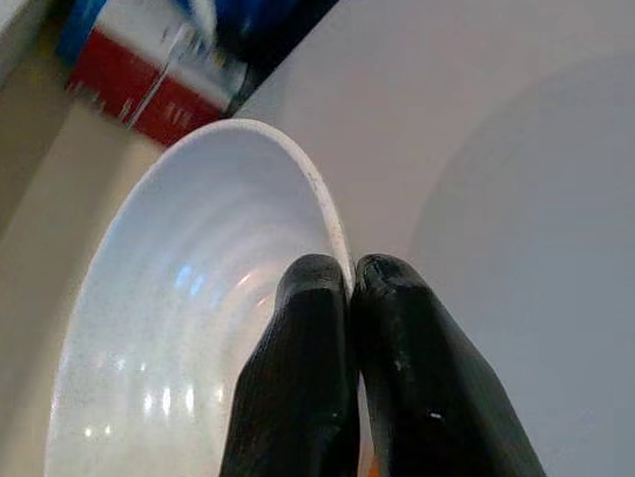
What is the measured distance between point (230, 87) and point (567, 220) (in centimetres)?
63.6

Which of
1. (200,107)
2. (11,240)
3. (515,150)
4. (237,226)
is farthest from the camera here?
(200,107)

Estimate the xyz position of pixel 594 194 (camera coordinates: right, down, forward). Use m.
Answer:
(0.106, -0.017, 0.182)

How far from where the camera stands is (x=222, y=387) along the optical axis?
0.637 feet

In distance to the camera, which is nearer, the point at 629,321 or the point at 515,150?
the point at 629,321

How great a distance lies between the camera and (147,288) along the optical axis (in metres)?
0.20

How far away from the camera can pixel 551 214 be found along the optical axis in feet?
0.64

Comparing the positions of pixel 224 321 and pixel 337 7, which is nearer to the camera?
pixel 224 321

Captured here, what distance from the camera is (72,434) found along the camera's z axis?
18.6 centimetres

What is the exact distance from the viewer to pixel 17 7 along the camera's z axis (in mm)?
531

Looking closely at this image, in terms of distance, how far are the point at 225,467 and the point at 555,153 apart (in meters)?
0.20

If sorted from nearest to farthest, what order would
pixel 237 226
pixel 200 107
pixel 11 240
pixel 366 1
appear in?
pixel 237 226 → pixel 366 1 → pixel 11 240 → pixel 200 107

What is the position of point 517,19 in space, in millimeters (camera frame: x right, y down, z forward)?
(110, -121, 263)

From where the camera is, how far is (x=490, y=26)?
0.918 ft

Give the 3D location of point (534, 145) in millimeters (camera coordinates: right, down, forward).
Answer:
(98, -42, 216)

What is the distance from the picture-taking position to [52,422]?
185 millimetres

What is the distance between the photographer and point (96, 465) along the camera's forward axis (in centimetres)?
18.2

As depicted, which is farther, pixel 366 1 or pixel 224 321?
pixel 366 1

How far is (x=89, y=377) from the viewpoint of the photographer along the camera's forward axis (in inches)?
7.70

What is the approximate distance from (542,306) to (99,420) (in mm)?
179

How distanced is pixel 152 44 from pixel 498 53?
576 mm

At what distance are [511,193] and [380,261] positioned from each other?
0.14 metres
